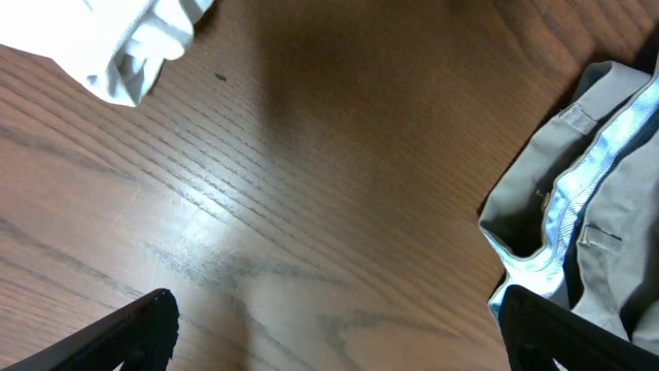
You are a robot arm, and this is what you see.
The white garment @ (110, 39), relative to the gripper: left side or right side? It's left for the white garment @ (110, 39).
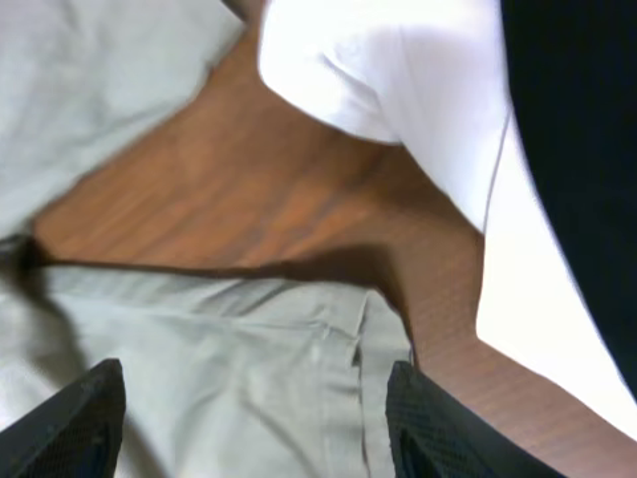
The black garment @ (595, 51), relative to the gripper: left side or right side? It's right for the black garment @ (595, 51).
